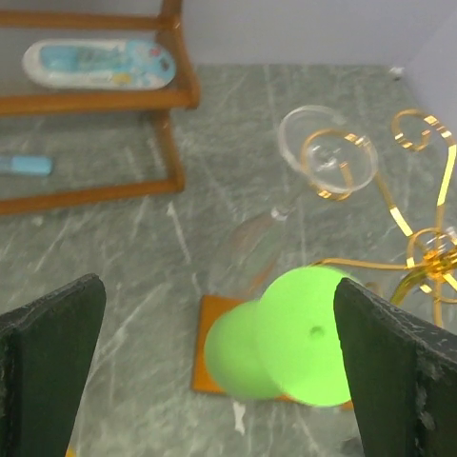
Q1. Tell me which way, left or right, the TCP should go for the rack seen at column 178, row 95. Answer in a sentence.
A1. In the photo, the rack seen at column 178, row 95 is found to the left of the gripper.

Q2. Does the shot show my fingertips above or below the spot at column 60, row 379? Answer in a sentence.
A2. In the shot, the fingertips are above the spot at column 60, row 379.

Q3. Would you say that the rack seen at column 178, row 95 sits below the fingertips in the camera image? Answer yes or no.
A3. No.

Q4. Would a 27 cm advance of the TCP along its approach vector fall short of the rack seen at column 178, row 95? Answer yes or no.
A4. Yes.

